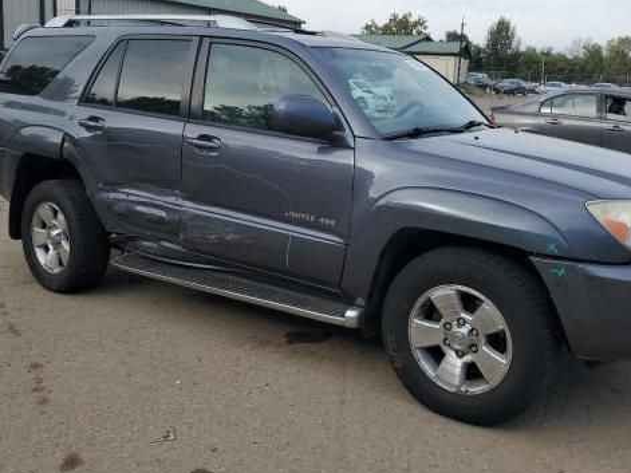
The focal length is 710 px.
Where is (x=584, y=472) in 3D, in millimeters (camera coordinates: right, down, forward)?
(1125, 984, 2975)

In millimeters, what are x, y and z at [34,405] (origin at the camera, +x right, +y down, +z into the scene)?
(-1319, 791, 3394)

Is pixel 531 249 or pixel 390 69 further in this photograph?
pixel 390 69

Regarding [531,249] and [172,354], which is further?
[172,354]

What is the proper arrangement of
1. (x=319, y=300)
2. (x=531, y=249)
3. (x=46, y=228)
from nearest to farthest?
(x=531, y=249) < (x=319, y=300) < (x=46, y=228)

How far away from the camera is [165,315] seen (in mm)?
4595

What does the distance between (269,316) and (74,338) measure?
1.18 m

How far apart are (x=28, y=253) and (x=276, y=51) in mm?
2392

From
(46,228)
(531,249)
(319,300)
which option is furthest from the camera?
(46,228)

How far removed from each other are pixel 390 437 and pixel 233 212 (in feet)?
4.92

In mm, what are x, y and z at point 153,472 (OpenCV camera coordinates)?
(-647, 941, 2889)

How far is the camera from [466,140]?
3.75m

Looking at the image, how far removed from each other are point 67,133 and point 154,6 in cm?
3089

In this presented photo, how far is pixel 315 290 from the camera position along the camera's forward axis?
3.76 metres

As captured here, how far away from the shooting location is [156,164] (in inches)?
167

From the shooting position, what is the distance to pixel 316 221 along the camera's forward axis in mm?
3625

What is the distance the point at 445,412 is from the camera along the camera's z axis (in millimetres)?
3334

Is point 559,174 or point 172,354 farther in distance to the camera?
point 172,354

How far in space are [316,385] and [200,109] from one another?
1706 mm

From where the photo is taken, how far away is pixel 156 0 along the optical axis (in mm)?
32789

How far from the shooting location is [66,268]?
4.77 meters

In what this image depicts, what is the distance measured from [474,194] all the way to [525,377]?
82 cm

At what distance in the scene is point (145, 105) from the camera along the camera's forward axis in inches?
172
